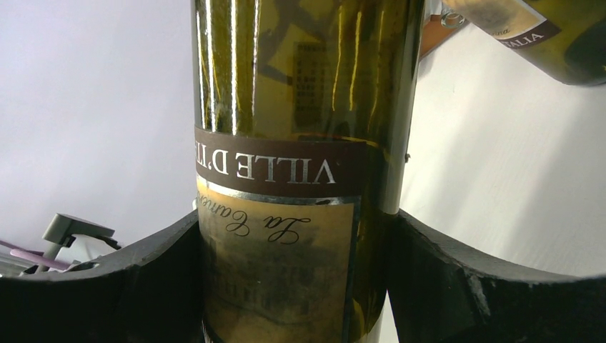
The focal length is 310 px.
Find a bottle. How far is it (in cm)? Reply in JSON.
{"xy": [306, 63], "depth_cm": 7.5}
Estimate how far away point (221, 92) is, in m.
0.081
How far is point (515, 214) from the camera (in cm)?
25.7
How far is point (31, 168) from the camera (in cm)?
73.5
